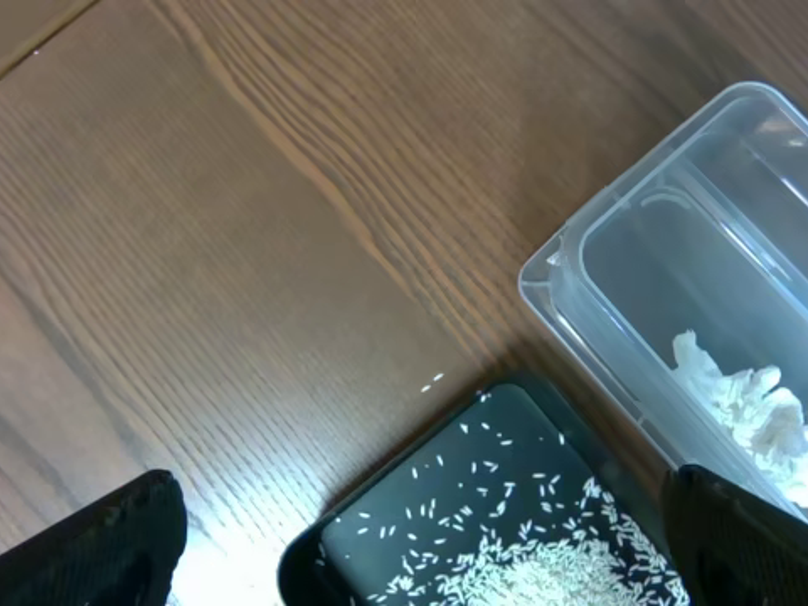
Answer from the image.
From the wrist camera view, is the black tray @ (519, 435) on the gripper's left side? No.
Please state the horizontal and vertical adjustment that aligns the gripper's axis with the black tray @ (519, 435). Right by 6.2cm and down by 14.7cm.
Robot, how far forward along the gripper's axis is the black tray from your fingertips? 19.3cm.
